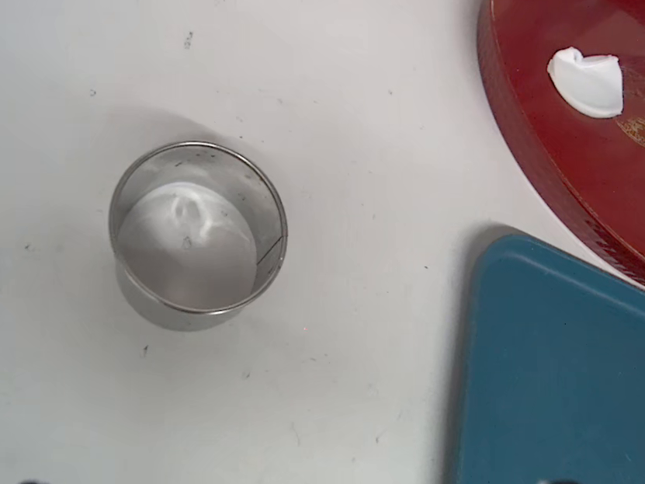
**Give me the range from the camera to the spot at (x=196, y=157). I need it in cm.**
About 22.5cm.

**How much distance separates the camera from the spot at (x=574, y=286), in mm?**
Roughly 309mm from the viewpoint.

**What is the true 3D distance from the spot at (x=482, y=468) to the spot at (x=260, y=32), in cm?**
23.9cm or so.

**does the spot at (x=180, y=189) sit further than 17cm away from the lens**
yes

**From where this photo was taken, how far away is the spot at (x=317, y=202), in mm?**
I'd estimate 270mm.

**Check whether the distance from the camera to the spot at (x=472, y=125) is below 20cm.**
no

